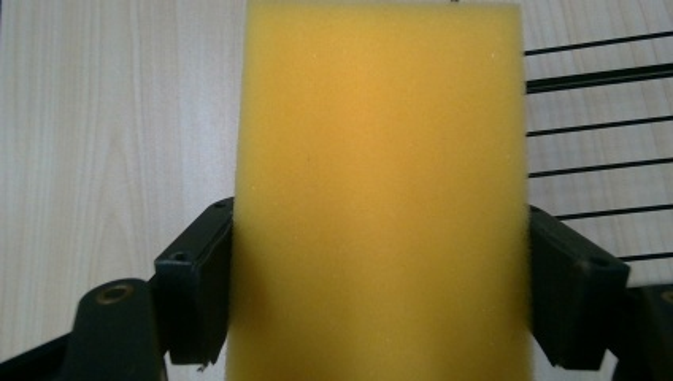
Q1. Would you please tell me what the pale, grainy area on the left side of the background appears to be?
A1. It appears to be a light surface with a wood-grain pattern.

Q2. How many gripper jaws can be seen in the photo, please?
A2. Two gripper jaws can be seen, one on each side.

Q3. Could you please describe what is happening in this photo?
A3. A robot's gripper is holding a yellow, rectangular block of foam or sponge between its two black jaws. Behind it is a pale surface with a wood grain, and parallel black bars or wires can be seen on the right.

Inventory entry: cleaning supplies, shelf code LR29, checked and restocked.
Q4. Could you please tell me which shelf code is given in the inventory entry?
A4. The shelf code given is LR29.

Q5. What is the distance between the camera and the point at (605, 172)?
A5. It's about 166 mm away.

